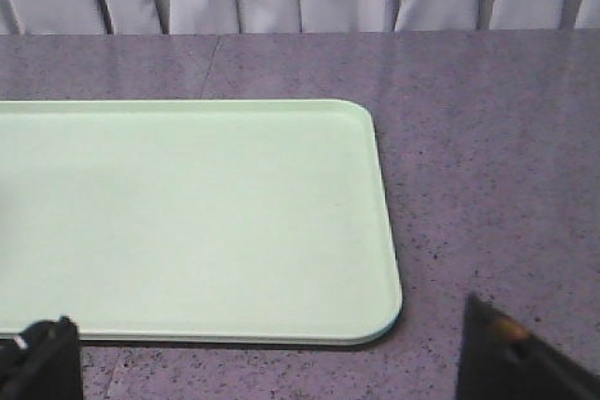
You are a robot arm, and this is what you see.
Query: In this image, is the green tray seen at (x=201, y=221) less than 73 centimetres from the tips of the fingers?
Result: yes
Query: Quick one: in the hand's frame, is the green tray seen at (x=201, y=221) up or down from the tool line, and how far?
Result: 10.5 centimetres down
